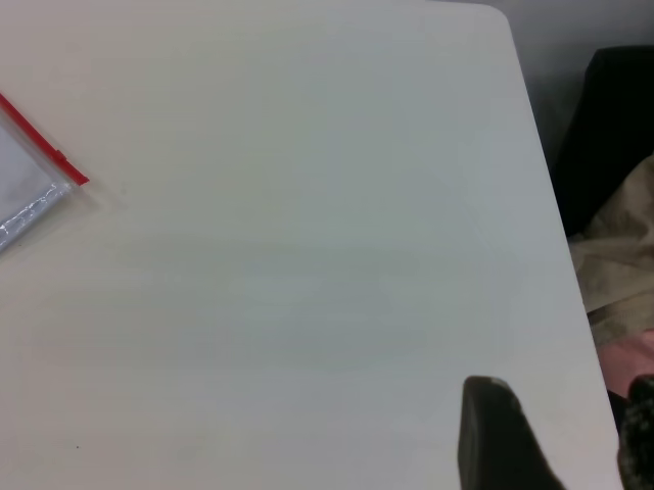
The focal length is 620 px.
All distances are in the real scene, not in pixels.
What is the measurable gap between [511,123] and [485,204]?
0.119m

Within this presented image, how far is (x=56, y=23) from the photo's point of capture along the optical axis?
67.7cm

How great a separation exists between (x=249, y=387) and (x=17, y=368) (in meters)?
0.176

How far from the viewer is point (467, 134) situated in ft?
2.128

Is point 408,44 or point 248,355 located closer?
point 248,355

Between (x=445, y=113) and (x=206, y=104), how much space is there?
0.817 feet

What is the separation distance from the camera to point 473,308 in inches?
21.30

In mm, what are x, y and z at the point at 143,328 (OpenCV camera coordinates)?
(-143, 63, 502)

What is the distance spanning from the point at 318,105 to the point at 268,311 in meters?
0.245

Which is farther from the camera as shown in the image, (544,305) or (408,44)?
(408,44)

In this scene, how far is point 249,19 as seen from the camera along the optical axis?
711mm

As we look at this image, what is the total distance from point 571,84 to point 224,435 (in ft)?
2.552

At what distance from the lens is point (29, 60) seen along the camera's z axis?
2.112 feet

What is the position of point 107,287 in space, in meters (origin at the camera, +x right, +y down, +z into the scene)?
(-0.177, 0.031, 0.517)

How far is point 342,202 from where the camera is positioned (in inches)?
23.08

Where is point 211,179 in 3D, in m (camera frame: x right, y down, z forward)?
(-0.104, -0.067, 0.586)

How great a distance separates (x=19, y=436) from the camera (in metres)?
0.453

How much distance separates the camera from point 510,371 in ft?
1.685

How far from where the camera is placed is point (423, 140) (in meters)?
0.638

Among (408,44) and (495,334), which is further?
(408,44)

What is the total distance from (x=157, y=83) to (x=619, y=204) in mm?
633
